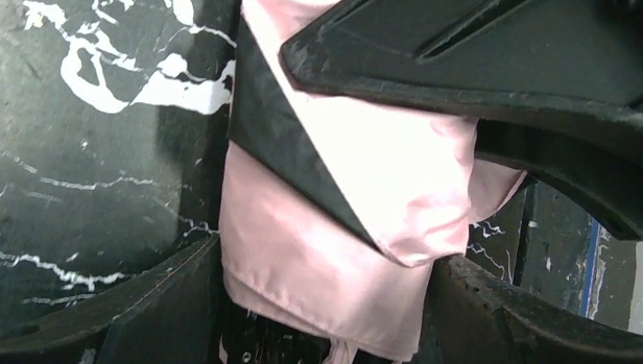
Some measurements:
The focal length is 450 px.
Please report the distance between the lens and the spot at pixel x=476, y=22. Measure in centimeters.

10.7 centimeters.

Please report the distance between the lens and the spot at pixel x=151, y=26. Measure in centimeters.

14.1 centimeters.

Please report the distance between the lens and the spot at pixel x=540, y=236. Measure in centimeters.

24.8 centimeters.

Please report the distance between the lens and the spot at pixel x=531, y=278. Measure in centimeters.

24.6 centimeters.

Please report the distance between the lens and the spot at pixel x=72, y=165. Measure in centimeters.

13.0 centimeters.

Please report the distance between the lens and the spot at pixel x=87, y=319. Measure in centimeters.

8.3 centimeters.

